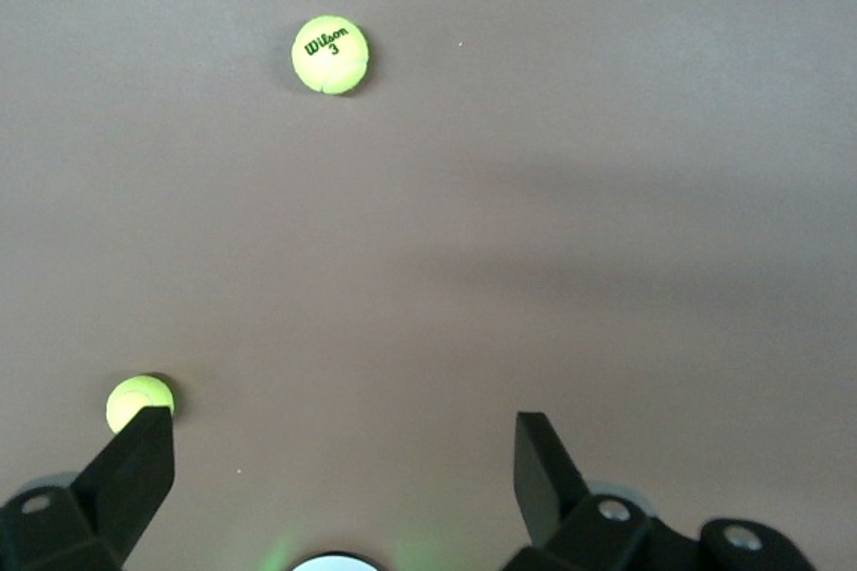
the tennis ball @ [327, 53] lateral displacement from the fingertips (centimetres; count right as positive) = -3.7
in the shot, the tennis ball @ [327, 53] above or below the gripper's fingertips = above
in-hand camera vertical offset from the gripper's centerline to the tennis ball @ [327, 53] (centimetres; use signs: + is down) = -18.1
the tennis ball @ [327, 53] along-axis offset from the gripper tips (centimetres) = 36.5
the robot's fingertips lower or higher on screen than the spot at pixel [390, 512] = higher
